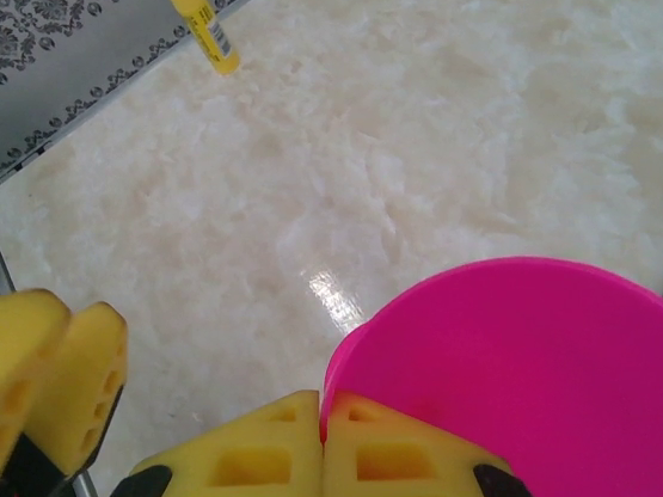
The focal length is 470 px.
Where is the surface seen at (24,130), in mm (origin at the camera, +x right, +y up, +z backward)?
(-349, 134, -514)

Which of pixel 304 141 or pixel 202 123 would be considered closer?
pixel 304 141

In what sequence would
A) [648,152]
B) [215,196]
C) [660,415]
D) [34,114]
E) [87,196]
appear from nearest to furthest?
1. [660,415]
2. [648,152]
3. [215,196]
4. [87,196]
5. [34,114]

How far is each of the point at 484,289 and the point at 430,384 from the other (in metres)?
0.030

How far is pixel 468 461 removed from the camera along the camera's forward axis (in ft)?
0.215

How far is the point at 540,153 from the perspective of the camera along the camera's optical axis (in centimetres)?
36.4

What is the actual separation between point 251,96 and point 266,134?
48 millimetres

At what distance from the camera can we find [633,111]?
36.0 centimetres

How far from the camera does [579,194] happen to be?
0.348 metres

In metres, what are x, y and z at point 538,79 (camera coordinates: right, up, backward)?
(0.169, 0.138, -0.384)

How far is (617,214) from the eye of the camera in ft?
1.109

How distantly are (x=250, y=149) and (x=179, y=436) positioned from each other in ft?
0.794

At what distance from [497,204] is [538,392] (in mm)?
260

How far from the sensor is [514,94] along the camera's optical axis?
0.384m

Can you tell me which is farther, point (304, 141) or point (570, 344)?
point (304, 141)

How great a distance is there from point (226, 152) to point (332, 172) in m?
0.103

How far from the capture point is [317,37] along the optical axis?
445 mm

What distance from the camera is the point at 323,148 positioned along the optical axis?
15.86 inches

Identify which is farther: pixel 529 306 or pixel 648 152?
pixel 648 152

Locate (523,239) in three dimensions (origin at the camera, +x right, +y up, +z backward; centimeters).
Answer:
(13.9, 0.7, -34.5)

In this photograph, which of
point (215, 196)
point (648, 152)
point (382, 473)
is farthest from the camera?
point (215, 196)

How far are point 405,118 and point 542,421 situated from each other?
317mm

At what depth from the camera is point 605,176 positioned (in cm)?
34.8
